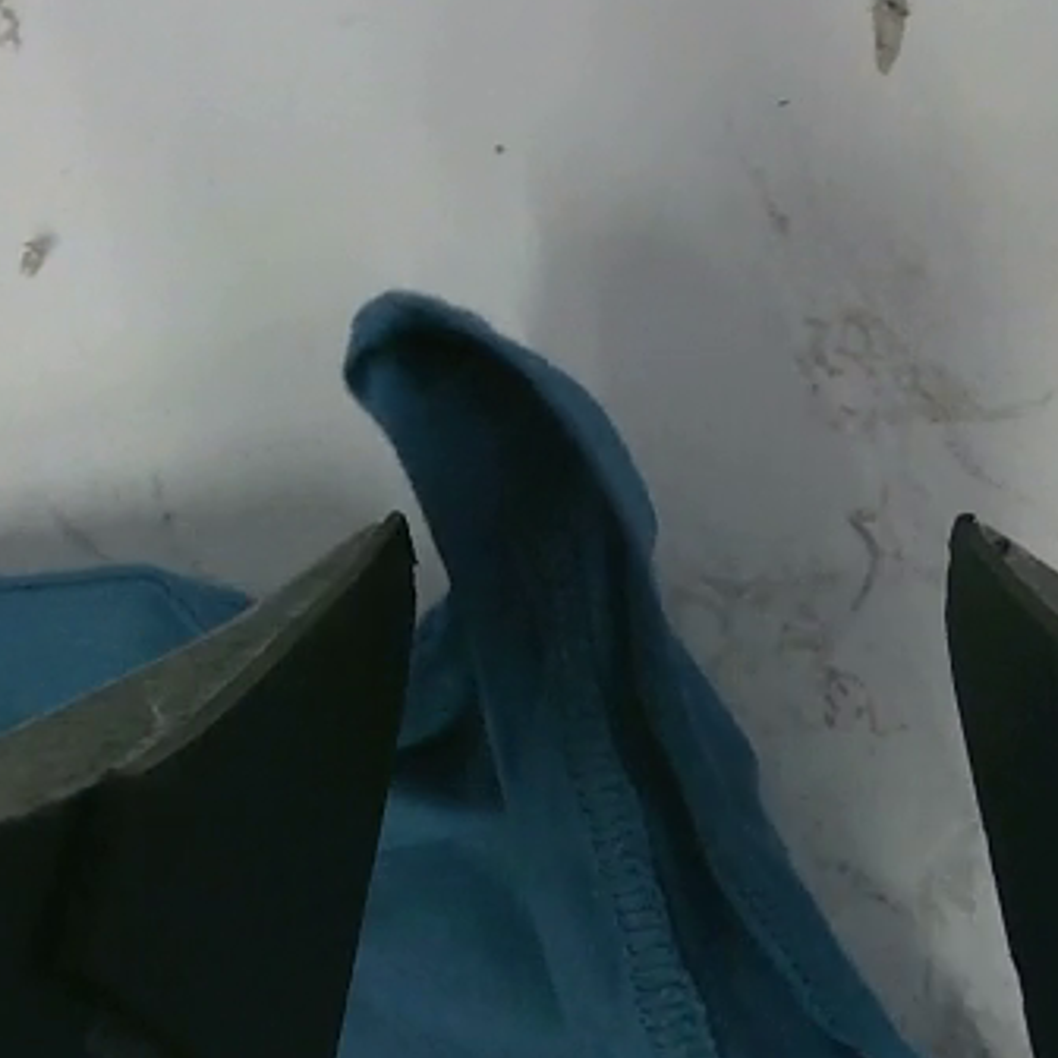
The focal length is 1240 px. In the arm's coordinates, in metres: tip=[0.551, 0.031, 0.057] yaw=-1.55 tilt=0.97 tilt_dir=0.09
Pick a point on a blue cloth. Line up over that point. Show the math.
Blue cloth: pixel (596, 952)
Going straight down, the gripper lands at: (708, 550)
Offset right in the picture ≈ -0.012 m
Offset up in the picture ≈ -0.050 m
Picture right, in the arm's axes = (cos(yaw), sin(yaw)) = (cos(-1.55), sin(-1.55)) = (0.021, -1.000)
Picture up, in the arm's axes = (-sin(yaw), cos(yaw)) = (1.000, 0.021)
Move = offset right * picture right + offset up * picture up = -0.012 * (0.021, -1.000) + (-0.050) * (1.000, 0.021) = (-0.050, 0.011) m
Goal = tip + move = (0.551, 0.031) + (-0.050, 0.011) = (0.501, 0.042) m
Length of the move = sqrt((-0.050)^2 + 0.011^2) = 0.051 m
Lined up before moving (within 0.02 m)? 0.051 >= 0.02, so no
